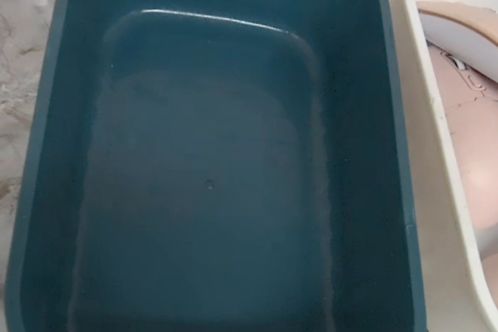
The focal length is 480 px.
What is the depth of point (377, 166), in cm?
23.2
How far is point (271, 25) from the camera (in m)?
0.302
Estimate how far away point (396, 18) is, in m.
0.254
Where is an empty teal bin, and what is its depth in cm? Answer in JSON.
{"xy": [41, 189], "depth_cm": 19.4}
